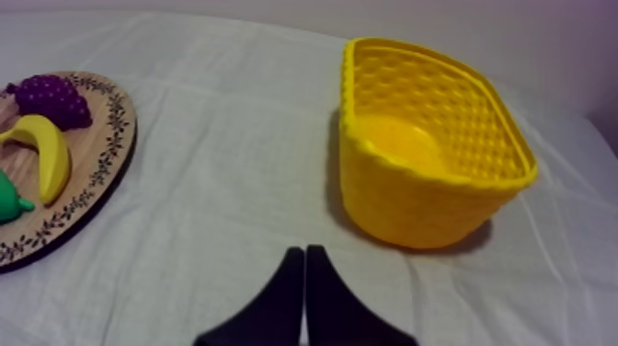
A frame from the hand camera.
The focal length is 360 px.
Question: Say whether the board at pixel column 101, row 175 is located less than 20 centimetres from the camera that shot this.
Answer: No

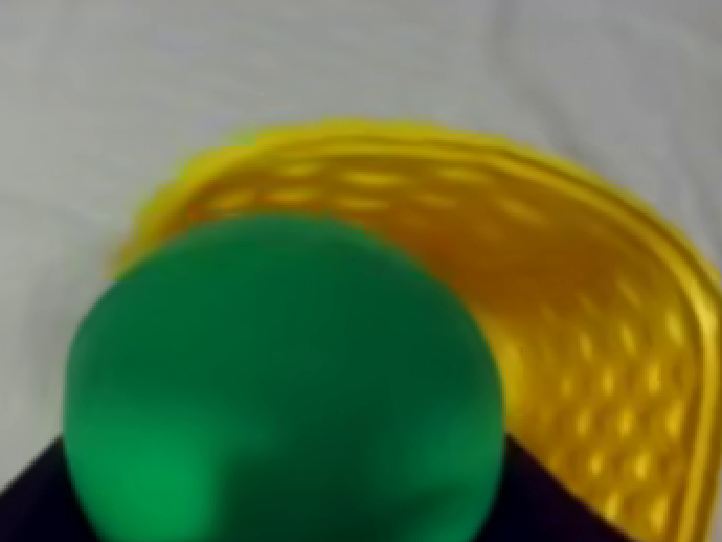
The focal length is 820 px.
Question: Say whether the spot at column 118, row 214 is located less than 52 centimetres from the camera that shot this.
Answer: Yes

